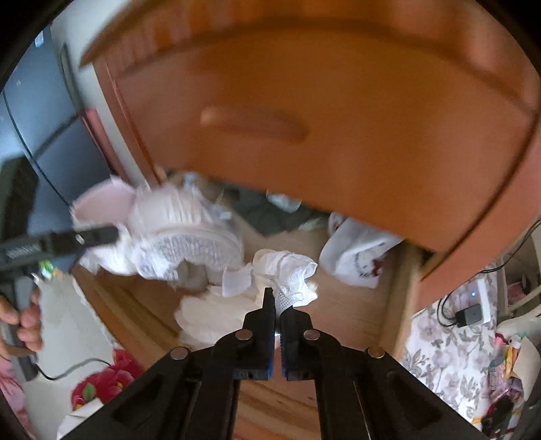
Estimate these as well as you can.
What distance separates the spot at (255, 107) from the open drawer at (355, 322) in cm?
23.9 centimetres
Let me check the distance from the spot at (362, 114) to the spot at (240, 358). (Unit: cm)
13.6 centimetres
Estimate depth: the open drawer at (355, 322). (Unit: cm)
21.8 centimetres
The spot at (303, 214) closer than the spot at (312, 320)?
No
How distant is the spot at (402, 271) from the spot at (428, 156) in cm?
15.3 centimetres
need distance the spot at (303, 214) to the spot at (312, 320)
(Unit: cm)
13.7 centimetres
